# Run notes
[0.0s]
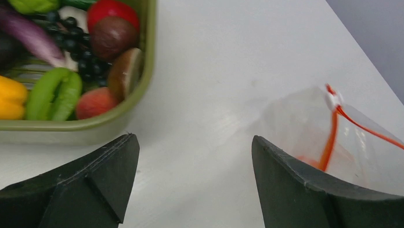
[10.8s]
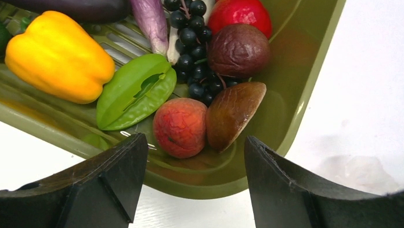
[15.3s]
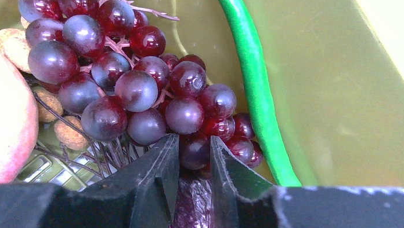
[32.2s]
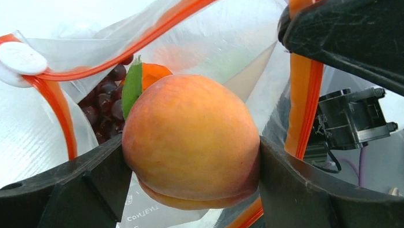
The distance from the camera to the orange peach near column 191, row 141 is 10.9 cm.
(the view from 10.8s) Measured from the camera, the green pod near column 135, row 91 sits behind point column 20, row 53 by 4.9 cm.
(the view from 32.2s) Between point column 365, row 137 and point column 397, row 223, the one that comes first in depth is point column 397, row 223.
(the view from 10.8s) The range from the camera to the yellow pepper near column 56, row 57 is 22.0 cm.
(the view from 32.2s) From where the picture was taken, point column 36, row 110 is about 26.7 cm away.
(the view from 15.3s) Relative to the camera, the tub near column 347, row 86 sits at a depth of 12.0 cm.
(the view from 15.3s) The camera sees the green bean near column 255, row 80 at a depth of 13.8 cm.
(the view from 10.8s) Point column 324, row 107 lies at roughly 41.8 cm from the camera.
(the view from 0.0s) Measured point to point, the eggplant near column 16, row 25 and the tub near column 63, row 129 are 22.0 cm apart.
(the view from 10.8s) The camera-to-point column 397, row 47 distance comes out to 49.7 cm.
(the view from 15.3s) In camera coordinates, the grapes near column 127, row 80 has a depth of 11.1 cm.
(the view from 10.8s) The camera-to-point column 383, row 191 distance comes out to 43.9 cm.
